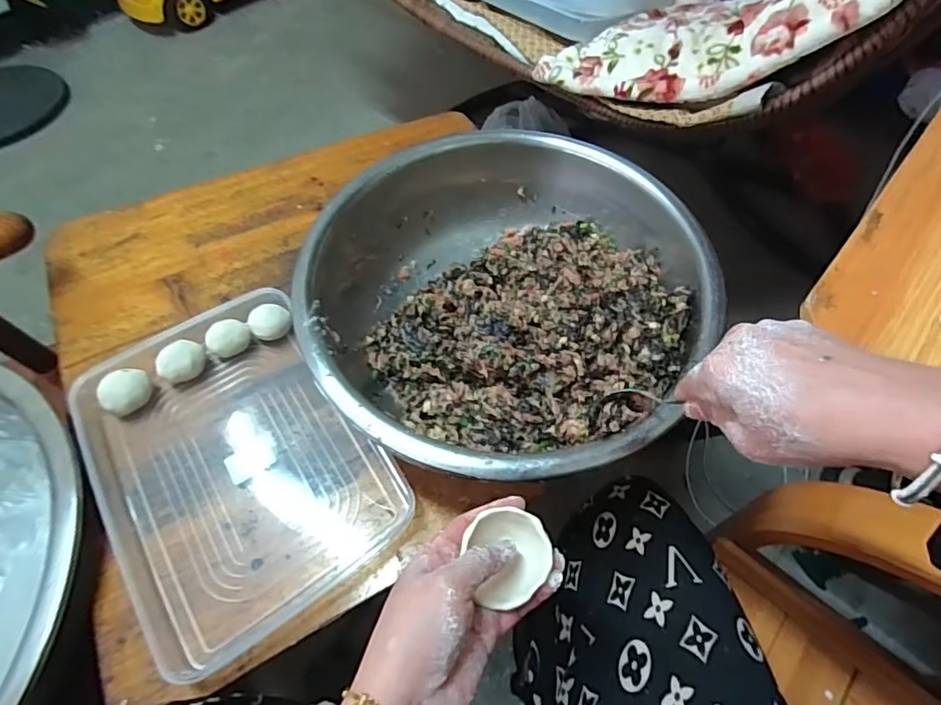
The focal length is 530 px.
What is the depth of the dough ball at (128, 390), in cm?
51.2
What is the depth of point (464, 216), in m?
0.471
